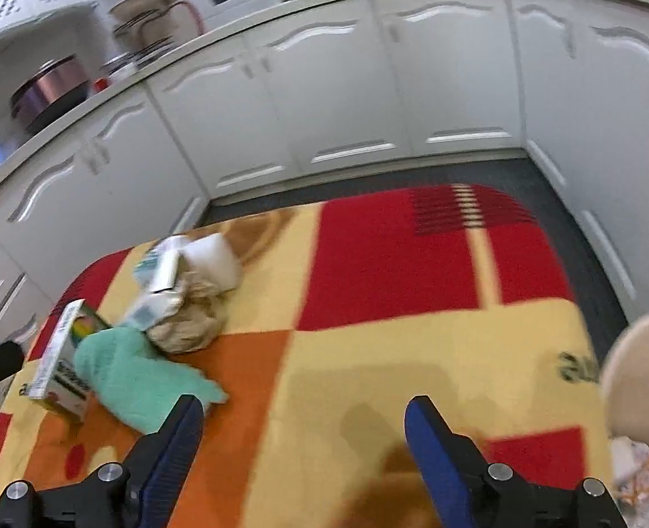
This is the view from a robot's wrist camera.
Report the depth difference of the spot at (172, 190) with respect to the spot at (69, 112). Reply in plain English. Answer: 514 mm more distance.
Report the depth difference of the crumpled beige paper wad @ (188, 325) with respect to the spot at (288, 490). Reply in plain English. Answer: 75 mm more distance.
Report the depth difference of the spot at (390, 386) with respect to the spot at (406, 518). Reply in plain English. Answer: 55 mm more distance.
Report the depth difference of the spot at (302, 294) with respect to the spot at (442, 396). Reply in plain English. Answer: 87 mm more distance.
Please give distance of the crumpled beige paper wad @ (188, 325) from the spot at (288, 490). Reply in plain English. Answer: approx 131 mm
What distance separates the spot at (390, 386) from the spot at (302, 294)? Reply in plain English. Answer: approx 101 mm
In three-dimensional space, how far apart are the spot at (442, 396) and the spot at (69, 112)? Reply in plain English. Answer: Close to 1155 mm.
